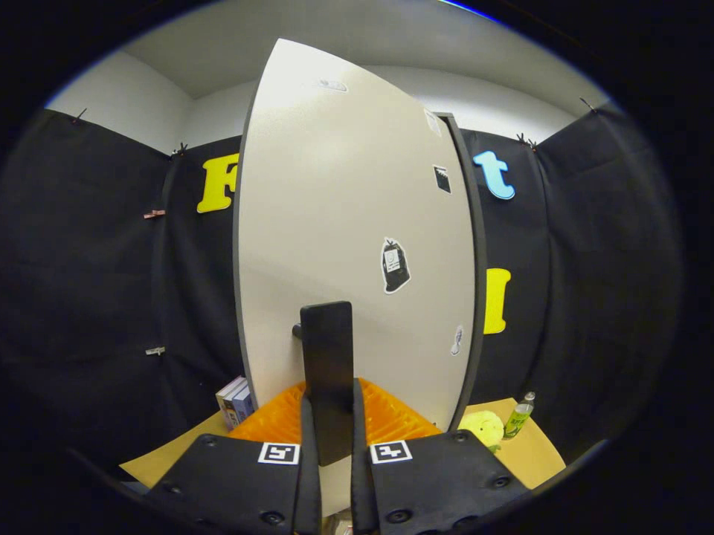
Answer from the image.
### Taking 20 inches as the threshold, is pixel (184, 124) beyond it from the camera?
yes

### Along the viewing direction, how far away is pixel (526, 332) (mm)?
884 millimetres

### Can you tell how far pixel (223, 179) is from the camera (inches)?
32.8 inches

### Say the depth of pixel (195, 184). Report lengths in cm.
82.8 centimetres

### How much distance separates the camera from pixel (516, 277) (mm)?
886 millimetres

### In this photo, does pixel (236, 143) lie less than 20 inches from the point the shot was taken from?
no

